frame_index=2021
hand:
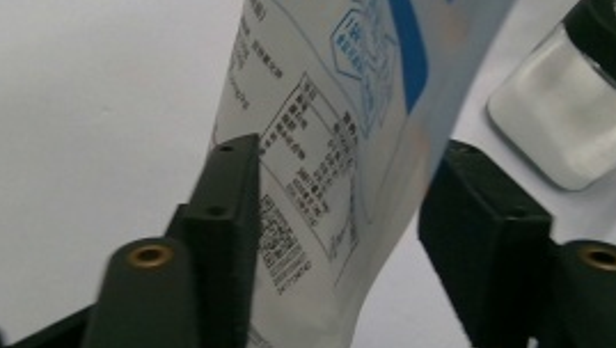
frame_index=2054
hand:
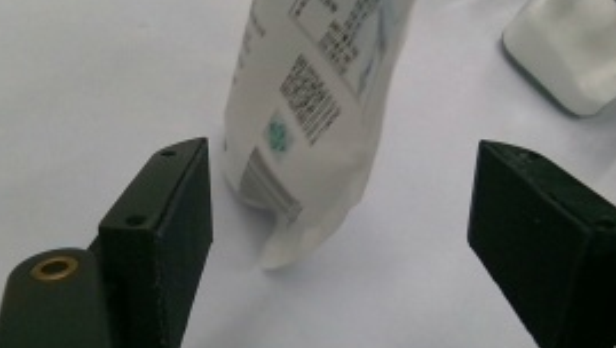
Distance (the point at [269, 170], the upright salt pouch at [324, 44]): 4.8 cm
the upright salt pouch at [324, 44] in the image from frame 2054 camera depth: 12.9 cm
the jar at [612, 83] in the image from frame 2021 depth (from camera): 22.1 cm
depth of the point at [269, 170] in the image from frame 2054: 16.0 cm
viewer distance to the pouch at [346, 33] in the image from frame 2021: 7.8 cm
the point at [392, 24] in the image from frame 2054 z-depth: 10.3 cm
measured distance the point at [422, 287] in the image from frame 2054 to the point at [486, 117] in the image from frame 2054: 10.7 cm
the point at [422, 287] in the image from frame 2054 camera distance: 20.0 cm
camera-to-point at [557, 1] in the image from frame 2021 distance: 38.2 cm
